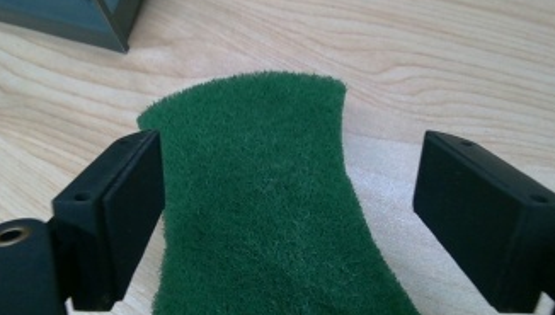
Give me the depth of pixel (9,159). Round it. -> 16 centimetres.
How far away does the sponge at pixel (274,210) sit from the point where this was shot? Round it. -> Estimated at 11 centimetres.
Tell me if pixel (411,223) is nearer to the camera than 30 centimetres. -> yes
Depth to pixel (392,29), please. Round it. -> About 17 centimetres from the camera.
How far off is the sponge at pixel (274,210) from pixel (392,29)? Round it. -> Straight line: 11 centimetres.
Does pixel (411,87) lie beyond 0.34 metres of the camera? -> no
